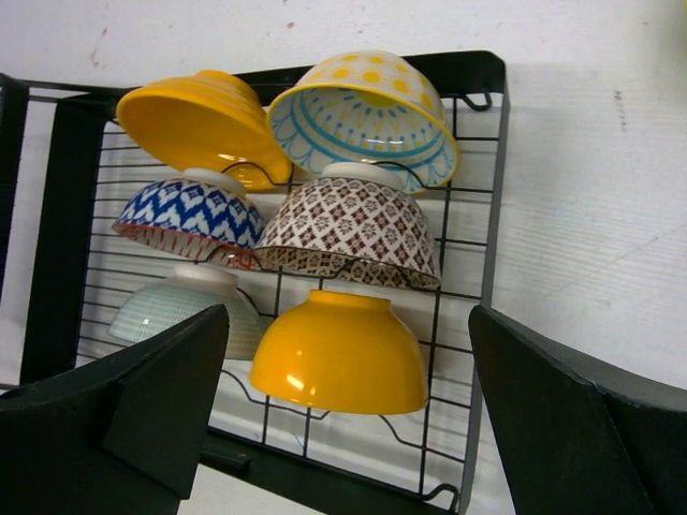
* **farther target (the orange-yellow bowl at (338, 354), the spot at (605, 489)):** The orange-yellow bowl at (338, 354)
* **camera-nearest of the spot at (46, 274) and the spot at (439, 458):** The spot at (439, 458)
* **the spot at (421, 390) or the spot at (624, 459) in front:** The spot at (624, 459)
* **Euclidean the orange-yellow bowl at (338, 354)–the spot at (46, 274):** 0.33 meters
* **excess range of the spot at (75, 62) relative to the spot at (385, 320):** 0.26 meters
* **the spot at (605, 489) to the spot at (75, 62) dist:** 0.63 meters
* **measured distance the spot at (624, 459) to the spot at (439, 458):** 0.26 meters
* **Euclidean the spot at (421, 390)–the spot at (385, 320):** 0.04 meters
